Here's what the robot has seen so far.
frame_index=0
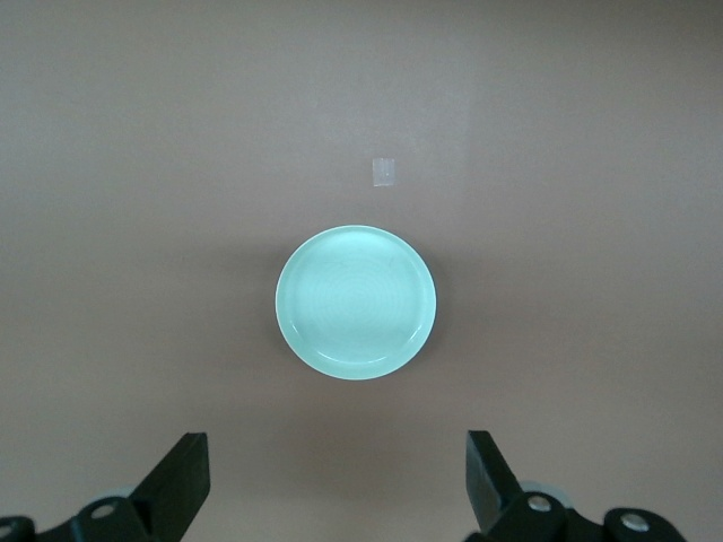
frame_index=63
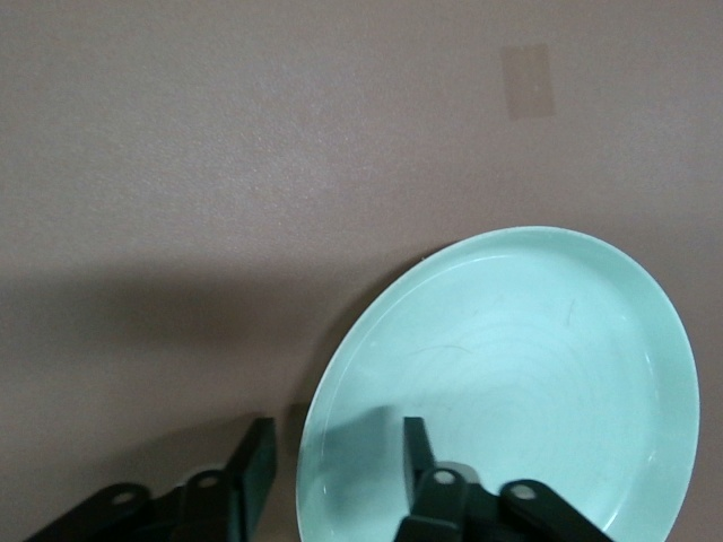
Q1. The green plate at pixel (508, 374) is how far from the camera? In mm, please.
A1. 185 mm.

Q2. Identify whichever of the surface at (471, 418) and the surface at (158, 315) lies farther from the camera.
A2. The surface at (471, 418).

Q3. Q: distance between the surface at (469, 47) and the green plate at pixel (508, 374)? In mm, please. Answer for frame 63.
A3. 134 mm.

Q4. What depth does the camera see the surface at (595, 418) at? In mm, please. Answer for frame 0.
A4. 548 mm.

